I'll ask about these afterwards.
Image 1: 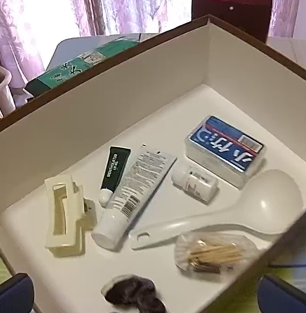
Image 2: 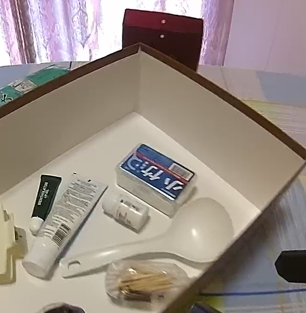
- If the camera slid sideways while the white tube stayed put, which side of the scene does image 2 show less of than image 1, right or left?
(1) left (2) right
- (1) left
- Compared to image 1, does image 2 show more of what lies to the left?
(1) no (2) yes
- (1) no
